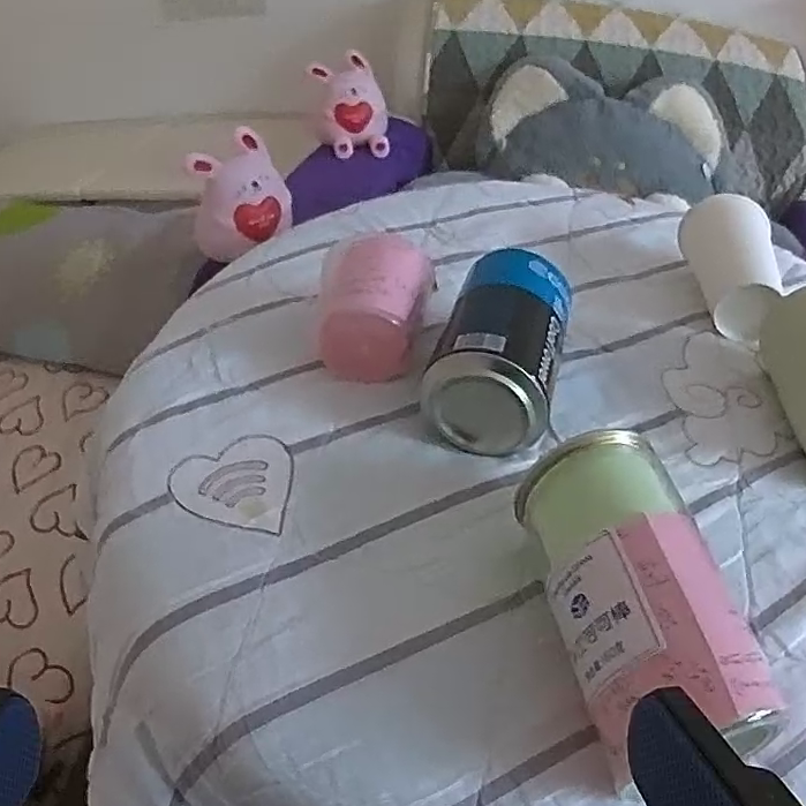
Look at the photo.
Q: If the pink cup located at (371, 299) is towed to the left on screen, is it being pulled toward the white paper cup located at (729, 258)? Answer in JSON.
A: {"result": "no"}
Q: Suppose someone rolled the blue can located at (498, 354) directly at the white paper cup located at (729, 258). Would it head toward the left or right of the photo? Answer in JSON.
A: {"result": "right"}
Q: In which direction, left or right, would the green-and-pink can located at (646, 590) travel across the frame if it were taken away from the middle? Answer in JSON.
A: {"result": "right"}
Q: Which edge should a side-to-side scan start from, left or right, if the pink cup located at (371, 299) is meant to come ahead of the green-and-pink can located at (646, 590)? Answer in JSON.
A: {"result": "left"}
